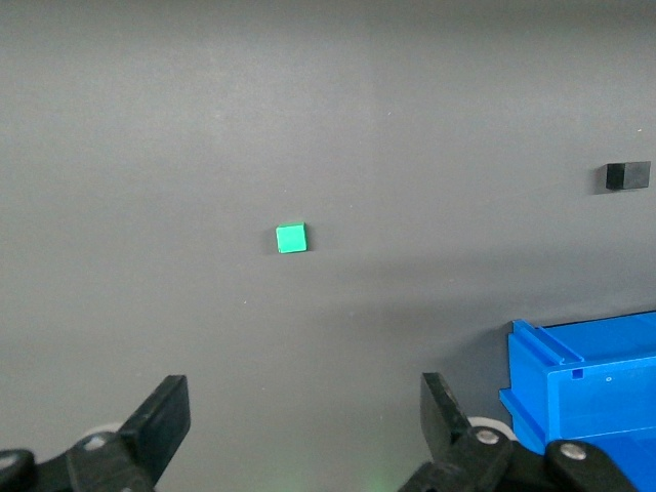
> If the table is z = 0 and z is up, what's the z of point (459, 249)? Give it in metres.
0.000 metres
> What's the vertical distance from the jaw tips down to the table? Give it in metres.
0.419 metres
